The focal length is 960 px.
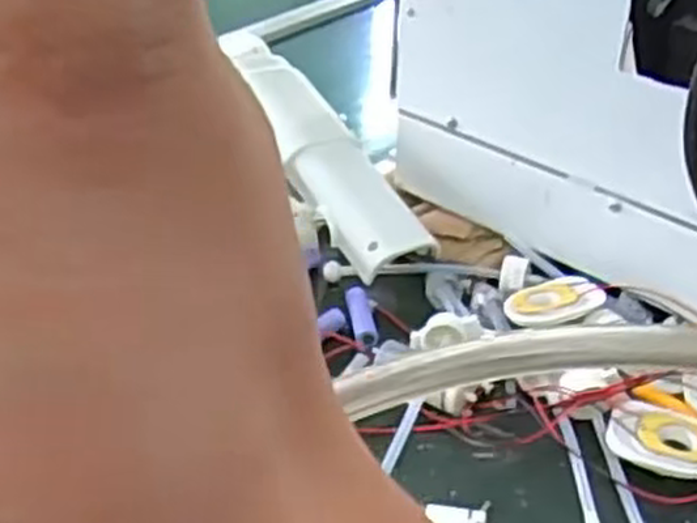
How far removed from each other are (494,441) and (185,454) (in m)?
0.48

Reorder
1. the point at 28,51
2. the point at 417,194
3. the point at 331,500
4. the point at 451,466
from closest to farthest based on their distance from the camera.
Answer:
the point at 28,51, the point at 331,500, the point at 451,466, the point at 417,194

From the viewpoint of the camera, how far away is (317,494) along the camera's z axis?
0.287 feet

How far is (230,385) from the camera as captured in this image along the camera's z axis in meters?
0.08

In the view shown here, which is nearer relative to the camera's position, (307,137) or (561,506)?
(561,506)

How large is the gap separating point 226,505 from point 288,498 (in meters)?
0.01

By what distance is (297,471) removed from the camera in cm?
8.6

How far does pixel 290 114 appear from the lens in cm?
71.4

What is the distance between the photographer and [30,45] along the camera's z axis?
61 mm

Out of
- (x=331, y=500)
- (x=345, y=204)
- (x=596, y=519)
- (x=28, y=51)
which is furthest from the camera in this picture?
(x=345, y=204)

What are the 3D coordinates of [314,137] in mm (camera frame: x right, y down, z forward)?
(-25, -91, 702)

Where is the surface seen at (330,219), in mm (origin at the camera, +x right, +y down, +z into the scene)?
(-13, -30, 670)

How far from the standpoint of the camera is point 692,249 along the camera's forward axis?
58.9cm

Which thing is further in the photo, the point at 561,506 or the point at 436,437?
the point at 436,437

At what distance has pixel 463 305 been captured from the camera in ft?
2.05

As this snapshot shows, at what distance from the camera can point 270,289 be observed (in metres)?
0.08

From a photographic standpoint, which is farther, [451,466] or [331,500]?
[451,466]

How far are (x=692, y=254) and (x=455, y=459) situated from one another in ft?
0.65

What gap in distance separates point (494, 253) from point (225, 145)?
604mm

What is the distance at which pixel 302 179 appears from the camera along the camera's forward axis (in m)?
0.69

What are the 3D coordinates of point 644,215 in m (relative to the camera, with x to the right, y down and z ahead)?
(0.181, -0.028, 0.596)
